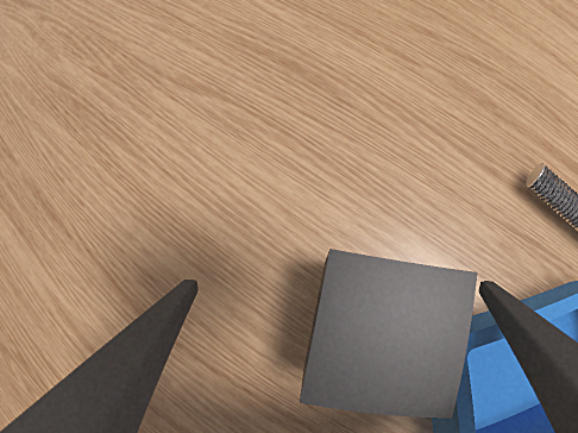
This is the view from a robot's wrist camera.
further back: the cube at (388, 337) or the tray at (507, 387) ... the tray
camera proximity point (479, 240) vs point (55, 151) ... point (479, 240)
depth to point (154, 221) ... 16.7cm
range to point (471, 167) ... 16.3cm
